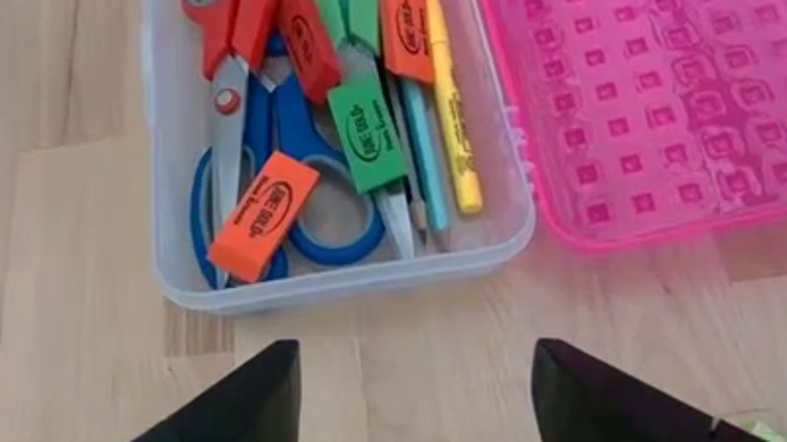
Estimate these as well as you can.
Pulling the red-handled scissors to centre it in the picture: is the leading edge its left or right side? right
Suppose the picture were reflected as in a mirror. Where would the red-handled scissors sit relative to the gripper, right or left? right
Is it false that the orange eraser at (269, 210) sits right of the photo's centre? yes
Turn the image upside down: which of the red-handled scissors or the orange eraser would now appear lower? the red-handled scissors
